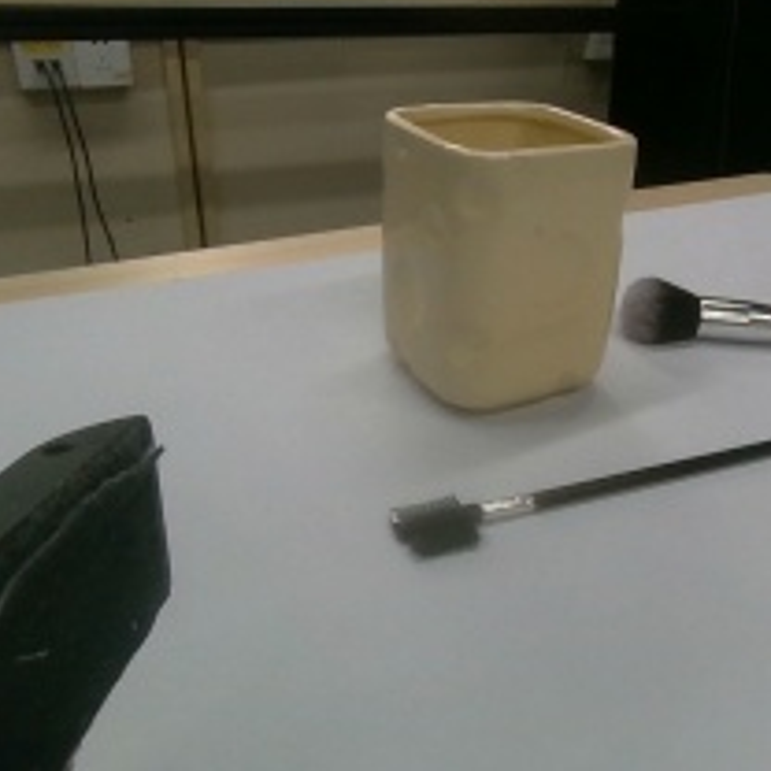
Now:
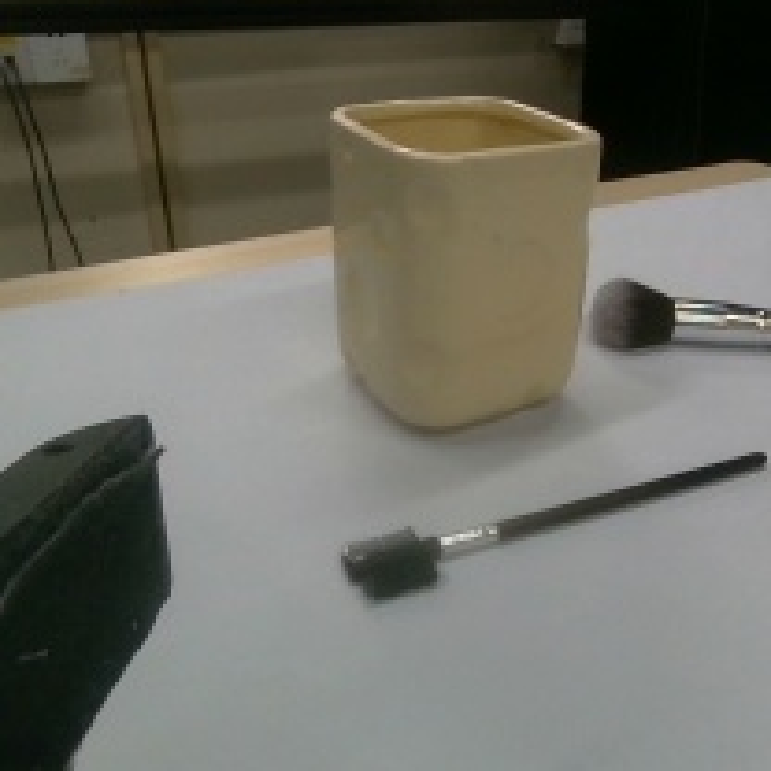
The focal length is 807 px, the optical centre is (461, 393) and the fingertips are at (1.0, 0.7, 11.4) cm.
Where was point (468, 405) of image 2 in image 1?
[507, 388]
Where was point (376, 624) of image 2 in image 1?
[421, 581]
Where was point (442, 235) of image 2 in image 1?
[489, 226]
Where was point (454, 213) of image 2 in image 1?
[500, 206]
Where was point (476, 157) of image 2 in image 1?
[523, 155]
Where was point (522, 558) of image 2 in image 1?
[557, 526]
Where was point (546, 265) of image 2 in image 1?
[583, 258]
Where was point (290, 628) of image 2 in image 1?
[343, 580]
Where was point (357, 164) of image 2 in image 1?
[410, 161]
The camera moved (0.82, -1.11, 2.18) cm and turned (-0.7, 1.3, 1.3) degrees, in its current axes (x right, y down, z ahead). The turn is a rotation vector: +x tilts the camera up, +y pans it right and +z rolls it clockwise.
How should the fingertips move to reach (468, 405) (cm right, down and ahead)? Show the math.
Same point in image 1: (507, 388)
Lens distortion: small
Without the rotation = (507, 388) rotated by (0.7, -1.3, -1.3) degrees = (488, 377)
Shift in y = 377 − 405 = -28 px
Pixels from centre = 377 − 393 = -16 px
Depth = (focal length × move down − pixels from centre × move ahead) ÷ shift = (807 × (-1.11) − (-16) × 2.18) ÷ (-28) = (-895.77 − (-34.88)) ÷ (-28) = -860.89 ÷ (-28) = 30.7 cm
Right of the camera = (x − centre x) × depth ÷ focal length = (468 − 461) × 30.7 ÷ 807 = 0.3 cm
Down from the camera = (y − centre y) × depth ÷ focal length = (405 − 393) × 30.7 ÷ 807 = 0.5 cm
From the fingertips = (right, down, depth) − fingertips = (0.3, 0.5, 30.7) − (1.0, 0.7, 11.4) = (-0.7, -0.2, 19.3) cm
Is that point where the fingertips would close? no
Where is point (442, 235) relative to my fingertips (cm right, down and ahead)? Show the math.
Same point in image 1: (489, 226)
Lens distortion: small
Without the rotation = (489, 226) rotated by (0.7, -1.3, -1.3) degrees = (467, 215)
Shift in x = 467 − 442 = 25 px
Pixels from centre = 467 − 461 = 6 px
Depth = (focal length × move right − pixels from centre × move ahead) ÷ shift = (807 × 0.82 − 6 × 2.18) ÷ 25 = (661.74 − 13.08) ÷ 25 = 648.66 ÷ 25 = 25.9 cm
Right of the camera = (x − centre x) × depth ÷ focal length = (442 − 461) × 25.9 ÷ 807 = -0.6 cm
Down from the camera = (y − centre y) × depth ÷ focal length = (235 − 393) × 25.9 ÷ 807 = -5.1 cm
From the fingertips = (right, down, depth) − fingertips = (-0.6, -5.1, 25.9) − (1.0, 0.7, 11.4) = (-1.6, -5.8, 14.5) cm
Is that point where the fingertips would close? no
